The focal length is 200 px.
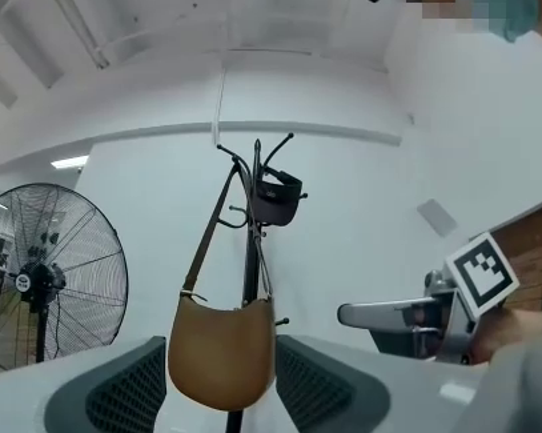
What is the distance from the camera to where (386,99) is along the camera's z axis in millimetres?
1549

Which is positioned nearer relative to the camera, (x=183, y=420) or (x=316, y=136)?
(x=183, y=420)

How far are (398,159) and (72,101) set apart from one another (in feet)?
10.379

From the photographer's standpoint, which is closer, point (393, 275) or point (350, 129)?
point (393, 275)

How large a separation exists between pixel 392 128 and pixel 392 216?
2.345 ft

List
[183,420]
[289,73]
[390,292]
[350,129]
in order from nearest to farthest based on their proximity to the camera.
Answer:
[183,420], [390,292], [350,129], [289,73]

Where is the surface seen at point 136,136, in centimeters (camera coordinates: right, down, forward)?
(-97.3, -63.9, 125.9)

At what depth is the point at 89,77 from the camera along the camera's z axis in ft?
5.352

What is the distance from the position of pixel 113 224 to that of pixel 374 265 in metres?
1.460

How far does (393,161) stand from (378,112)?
1.437 feet

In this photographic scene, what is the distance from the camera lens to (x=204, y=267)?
0.900m

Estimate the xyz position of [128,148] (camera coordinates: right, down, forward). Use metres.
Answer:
(-1.004, -0.533, 1.208)

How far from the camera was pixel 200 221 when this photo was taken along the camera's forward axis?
3.284 feet

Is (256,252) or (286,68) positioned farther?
(286,68)

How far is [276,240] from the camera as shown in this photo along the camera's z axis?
995 millimetres

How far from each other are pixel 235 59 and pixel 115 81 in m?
1.280

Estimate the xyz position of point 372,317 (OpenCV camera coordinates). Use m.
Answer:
(0.108, 0.099, 0.188)

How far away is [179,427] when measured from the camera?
52.9cm

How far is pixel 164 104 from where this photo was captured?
1.348 m

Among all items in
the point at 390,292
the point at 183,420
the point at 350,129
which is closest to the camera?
the point at 183,420

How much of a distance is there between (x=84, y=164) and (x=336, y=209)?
6.121 feet

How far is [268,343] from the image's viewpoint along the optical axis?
383 millimetres

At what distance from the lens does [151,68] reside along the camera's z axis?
5.289ft
